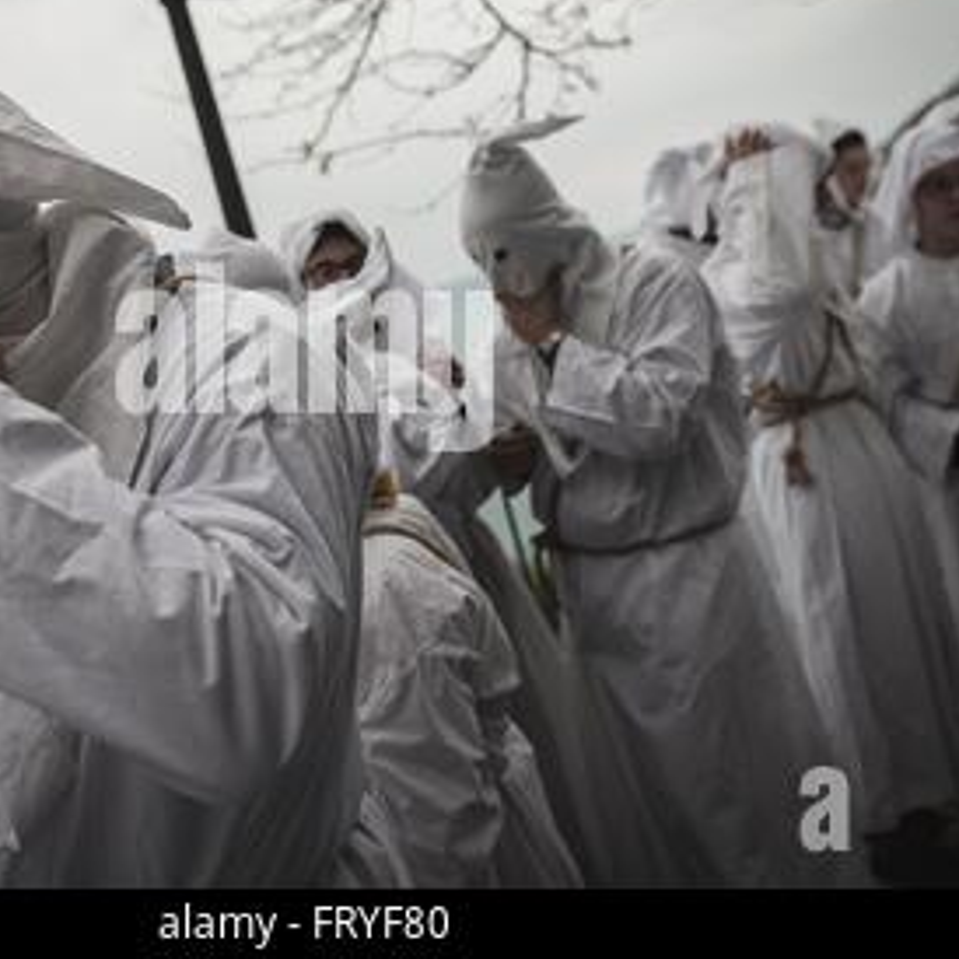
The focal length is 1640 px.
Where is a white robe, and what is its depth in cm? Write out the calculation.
Pixel: (838, 516)
Edge pixels: (747, 166), (922, 803)
Size in the image = √((922 − 747)² + (803 − 166)²) = 661 px
Actual size ≈ 146.4 cm
Depth = focal length × actual size ÷ size in the image = 1640 × 146.4 ÷ 661 = 363.2 cm
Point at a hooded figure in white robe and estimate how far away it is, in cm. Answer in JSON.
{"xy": [92, 526], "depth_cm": 151.0}
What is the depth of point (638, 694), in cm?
314.5
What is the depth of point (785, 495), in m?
3.706
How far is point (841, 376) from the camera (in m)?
3.768
